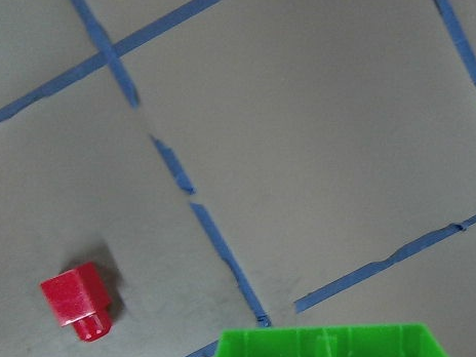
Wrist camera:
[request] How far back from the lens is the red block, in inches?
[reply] About 13.9 inches.
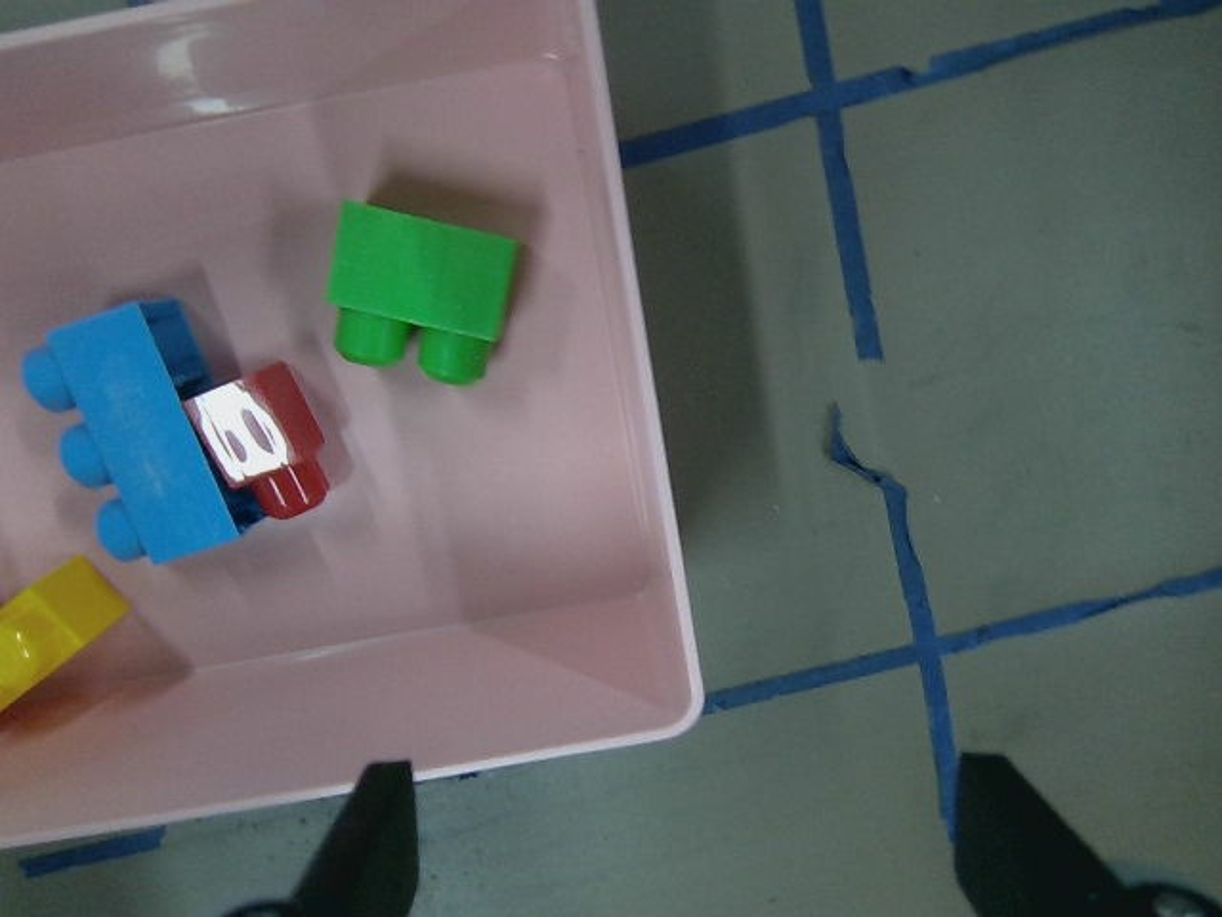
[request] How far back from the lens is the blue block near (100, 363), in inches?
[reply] About 13.6 inches.
